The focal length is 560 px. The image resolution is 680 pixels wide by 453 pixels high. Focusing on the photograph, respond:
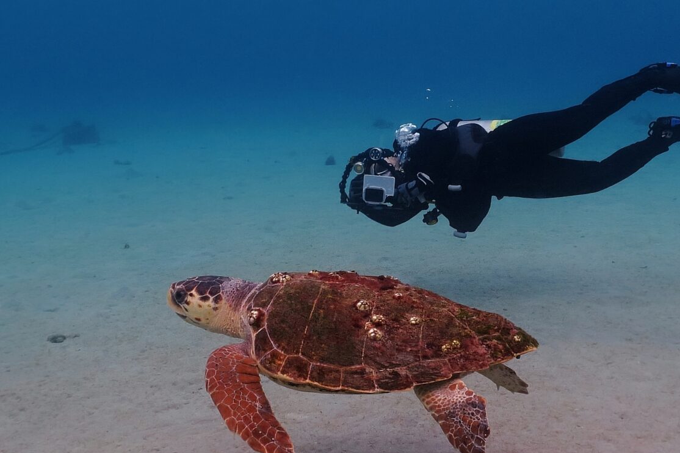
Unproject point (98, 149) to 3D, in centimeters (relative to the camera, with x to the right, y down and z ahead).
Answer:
(-1324, -410, 3122)

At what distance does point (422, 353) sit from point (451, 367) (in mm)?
193

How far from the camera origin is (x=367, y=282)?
3.91 meters

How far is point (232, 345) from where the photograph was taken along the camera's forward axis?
3.78 meters

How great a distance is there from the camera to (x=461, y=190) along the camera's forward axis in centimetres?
682

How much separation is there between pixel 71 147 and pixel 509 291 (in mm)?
30645

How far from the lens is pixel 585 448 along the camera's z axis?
4.01 meters

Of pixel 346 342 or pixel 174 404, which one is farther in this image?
pixel 174 404

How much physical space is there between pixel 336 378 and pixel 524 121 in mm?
4967

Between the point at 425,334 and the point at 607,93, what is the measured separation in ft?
19.1

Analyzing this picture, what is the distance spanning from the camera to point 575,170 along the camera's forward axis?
7.48 metres

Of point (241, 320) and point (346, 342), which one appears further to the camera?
point (241, 320)

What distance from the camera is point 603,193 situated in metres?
15.9

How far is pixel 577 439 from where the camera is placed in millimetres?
4139

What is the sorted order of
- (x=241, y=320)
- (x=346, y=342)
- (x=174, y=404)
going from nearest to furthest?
1. (x=346, y=342)
2. (x=241, y=320)
3. (x=174, y=404)

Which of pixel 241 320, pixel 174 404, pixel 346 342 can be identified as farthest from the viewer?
pixel 174 404

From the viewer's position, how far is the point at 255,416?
10.2 feet

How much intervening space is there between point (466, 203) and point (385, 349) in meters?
3.88

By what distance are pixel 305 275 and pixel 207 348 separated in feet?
9.44

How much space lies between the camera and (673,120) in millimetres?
8100

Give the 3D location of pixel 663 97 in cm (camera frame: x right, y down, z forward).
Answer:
(3028, -1183, 5336)

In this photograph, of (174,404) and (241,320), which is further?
(174,404)

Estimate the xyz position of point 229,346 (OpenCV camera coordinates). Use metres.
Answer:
(-0.75, 0.83, 3.76)
